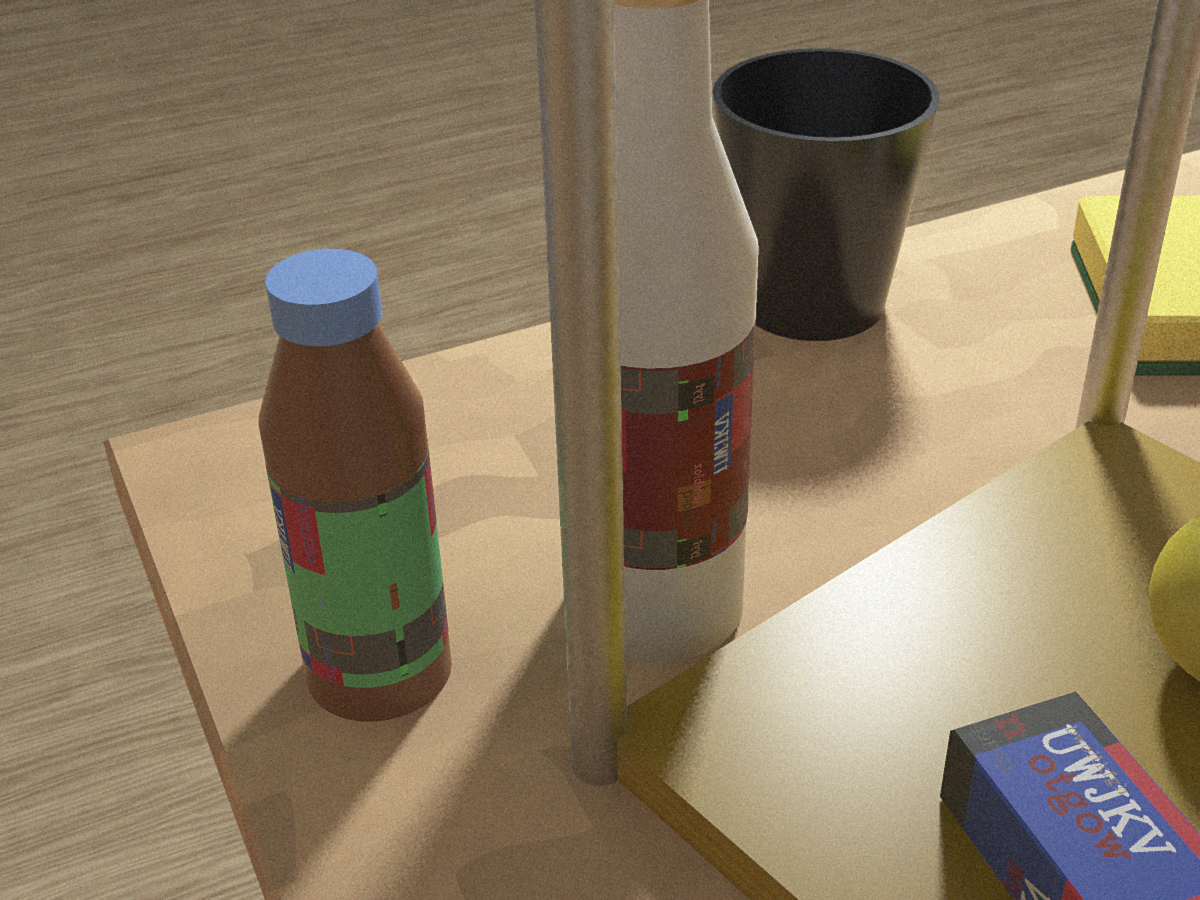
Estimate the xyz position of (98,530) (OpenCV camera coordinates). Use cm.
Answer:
(-49.7, 8.0, 155.7)

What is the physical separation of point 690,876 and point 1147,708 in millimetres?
146

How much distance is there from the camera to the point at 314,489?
0.440 m

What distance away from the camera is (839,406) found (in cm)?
62.7

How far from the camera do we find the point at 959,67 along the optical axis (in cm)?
242.5

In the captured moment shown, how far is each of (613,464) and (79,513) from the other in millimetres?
1290

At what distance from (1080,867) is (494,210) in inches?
69.49

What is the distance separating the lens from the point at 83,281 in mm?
1955

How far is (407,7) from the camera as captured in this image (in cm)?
268.4

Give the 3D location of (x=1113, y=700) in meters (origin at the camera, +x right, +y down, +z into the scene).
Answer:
(0.154, 0.075, 0.470)

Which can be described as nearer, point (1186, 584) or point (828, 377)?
point (1186, 584)

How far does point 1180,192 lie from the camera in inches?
30.20

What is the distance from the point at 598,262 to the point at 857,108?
13.52 inches

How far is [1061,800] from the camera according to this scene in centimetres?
40.4

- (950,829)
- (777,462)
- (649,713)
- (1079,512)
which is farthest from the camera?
(777,462)

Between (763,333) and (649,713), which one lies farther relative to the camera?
(763,333)

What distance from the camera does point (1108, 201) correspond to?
0.702 m
